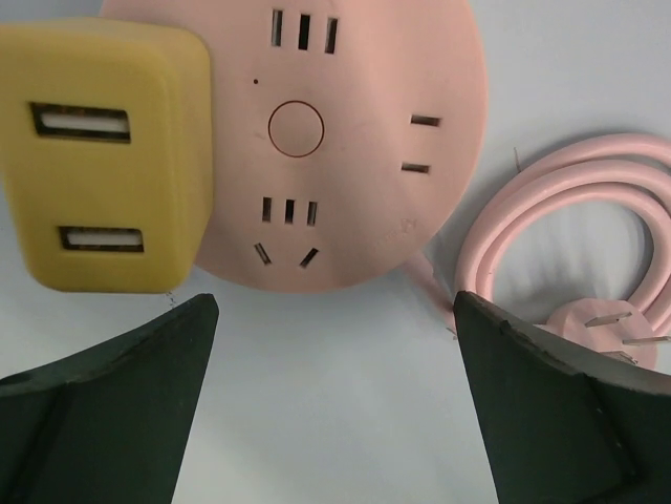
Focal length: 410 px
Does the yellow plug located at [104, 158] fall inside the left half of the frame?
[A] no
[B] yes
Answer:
B
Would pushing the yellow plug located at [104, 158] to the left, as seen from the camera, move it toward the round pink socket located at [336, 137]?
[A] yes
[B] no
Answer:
B
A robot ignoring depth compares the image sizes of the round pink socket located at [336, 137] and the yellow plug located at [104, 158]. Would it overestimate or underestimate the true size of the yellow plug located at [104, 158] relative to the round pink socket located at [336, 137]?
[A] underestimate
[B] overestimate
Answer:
B
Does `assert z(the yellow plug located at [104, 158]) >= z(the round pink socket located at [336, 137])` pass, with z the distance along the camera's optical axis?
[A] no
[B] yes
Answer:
A
